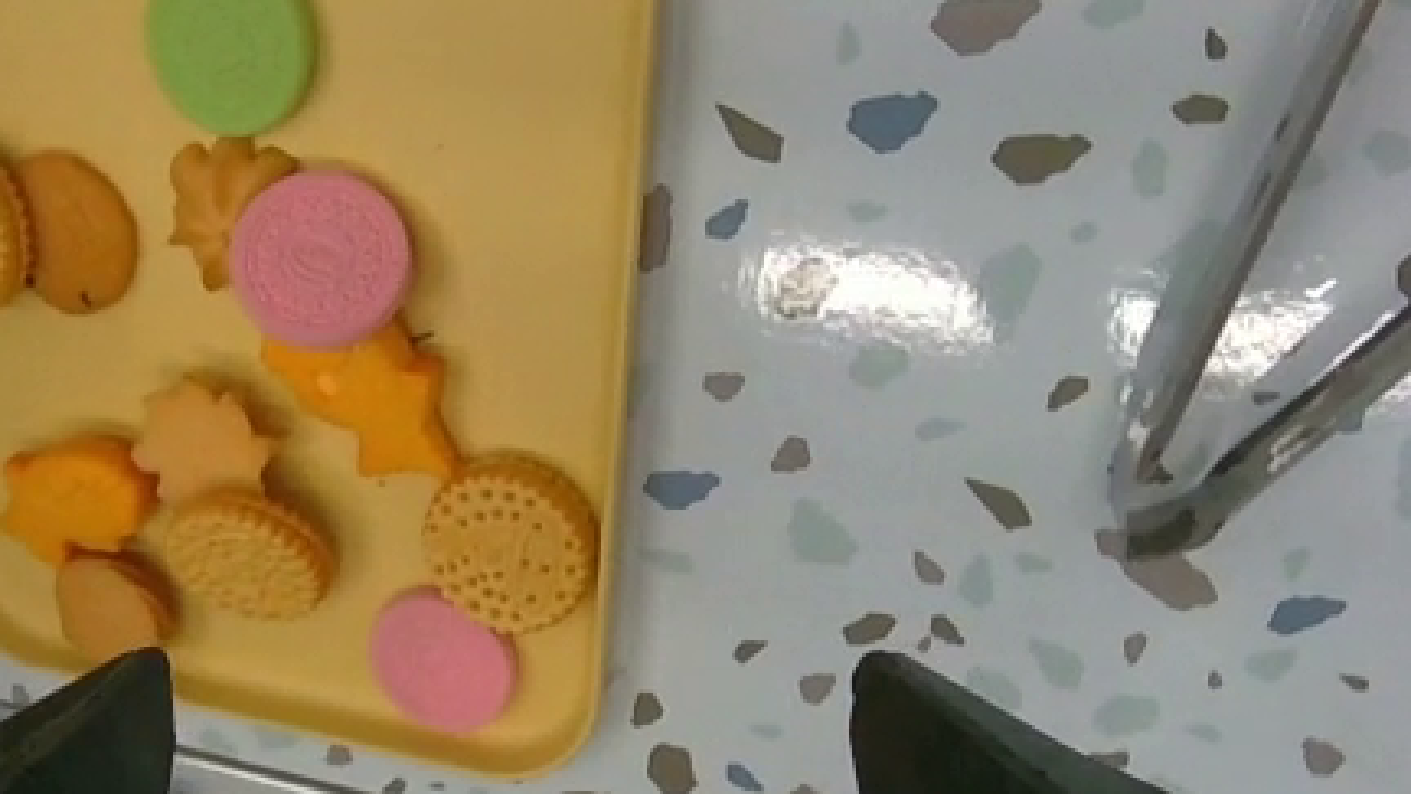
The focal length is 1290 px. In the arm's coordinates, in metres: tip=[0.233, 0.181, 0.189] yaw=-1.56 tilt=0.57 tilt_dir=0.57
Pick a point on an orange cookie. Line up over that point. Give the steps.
Orange cookie: at (507, 527)
Where the gripper would land: (762, 323)
Gap right in the picture: about -0.060 m
Gap up in the picture: about -0.056 m
Picture right, in the arm's axes = (cos(yaw), sin(yaw)) = (cos(-1.56), sin(-1.56)) = (0.011, -1.000)
Picture up, in the arm's axes = (-sin(yaw), cos(yaw)) = (1.000, 0.011)
Move = gap right * picture right + gap up * picture up = -0.060 * (0.011, -1.000) + (-0.056) * (1.000, 0.011) = (-0.057, 0.059) m
New position = tip + move = (0.233, 0.181) + (-0.057, 0.059) = (0.176, 0.240) m
Length of the move = sqrt((-0.057)^2 + 0.059^2) = 0.082 m
Lined up before the move (within 0.02 m)? 0.082 >= 0.02, so no
